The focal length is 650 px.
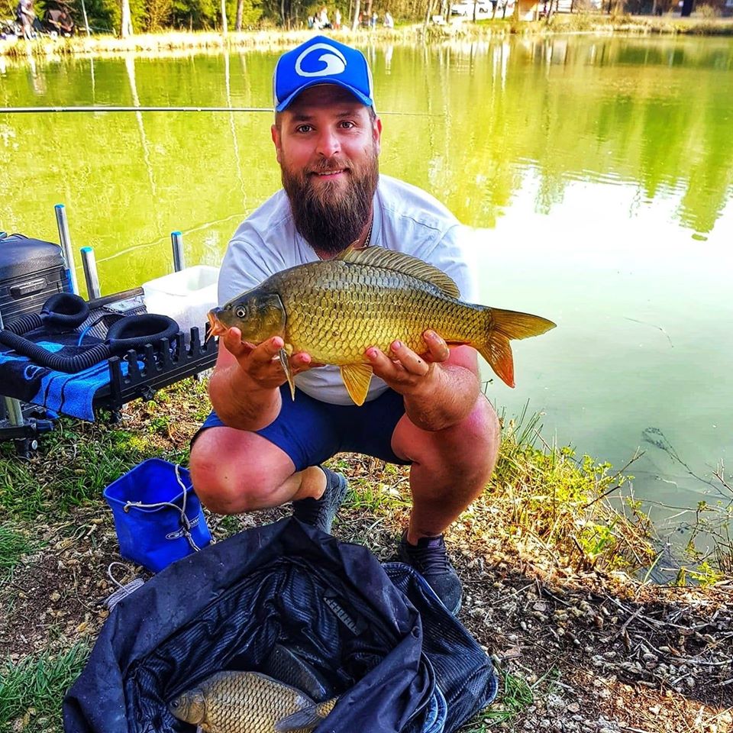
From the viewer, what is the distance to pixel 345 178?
57.4 inches

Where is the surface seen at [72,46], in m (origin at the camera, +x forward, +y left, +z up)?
(20.19, 9.08, 9.88)

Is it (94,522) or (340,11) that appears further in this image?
(340,11)

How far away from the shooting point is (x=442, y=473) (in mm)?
1505

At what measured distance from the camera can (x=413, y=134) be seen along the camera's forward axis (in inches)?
337

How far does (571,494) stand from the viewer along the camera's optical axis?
2143 mm

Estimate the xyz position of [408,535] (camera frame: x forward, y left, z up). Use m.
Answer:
(1.68, -0.11, -0.43)

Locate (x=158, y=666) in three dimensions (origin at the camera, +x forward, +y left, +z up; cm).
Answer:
(127, 40, -58)

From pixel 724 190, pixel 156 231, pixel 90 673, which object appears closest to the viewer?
pixel 90 673

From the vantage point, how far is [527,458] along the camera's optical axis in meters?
2.32

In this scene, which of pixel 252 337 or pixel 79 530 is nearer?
pixel 252 337

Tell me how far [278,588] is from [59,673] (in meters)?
0.47

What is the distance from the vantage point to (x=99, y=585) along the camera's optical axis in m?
1.59

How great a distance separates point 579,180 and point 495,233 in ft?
6.71

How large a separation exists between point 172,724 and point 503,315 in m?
0.99

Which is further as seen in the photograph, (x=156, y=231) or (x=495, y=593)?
(x=156, y=231)

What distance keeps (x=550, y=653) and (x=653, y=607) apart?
31cm

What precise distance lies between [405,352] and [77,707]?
31.3 inches

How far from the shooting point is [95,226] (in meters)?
5.29

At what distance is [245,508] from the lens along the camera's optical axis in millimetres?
1542

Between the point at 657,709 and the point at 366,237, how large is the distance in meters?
1.18

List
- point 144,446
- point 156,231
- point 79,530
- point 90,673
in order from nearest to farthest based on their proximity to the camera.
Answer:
point 90,673 → point 79,530 → point 144,446 → point 156,231

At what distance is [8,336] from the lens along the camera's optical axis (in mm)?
1920
